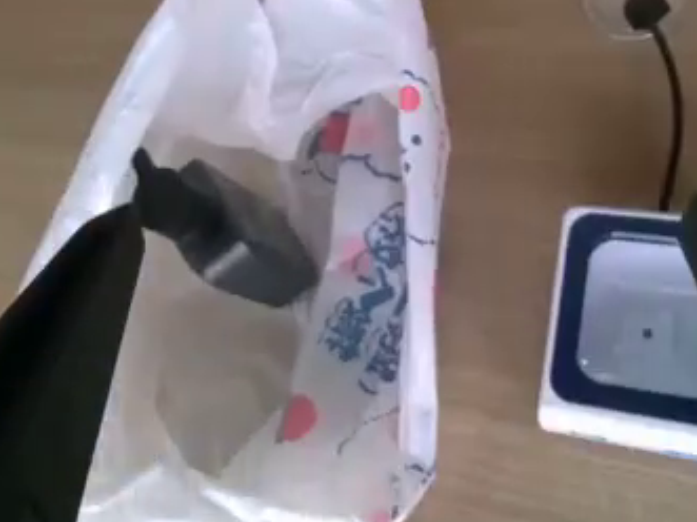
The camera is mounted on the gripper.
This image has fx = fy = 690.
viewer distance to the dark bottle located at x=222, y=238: 35.0 cm
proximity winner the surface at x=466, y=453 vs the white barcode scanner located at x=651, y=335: the white barcode scanner located at x=651, y=335
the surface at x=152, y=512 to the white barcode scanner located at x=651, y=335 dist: 26.0 cm
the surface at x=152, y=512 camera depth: 35.3 cm
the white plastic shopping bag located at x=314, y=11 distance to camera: 35.7 cm
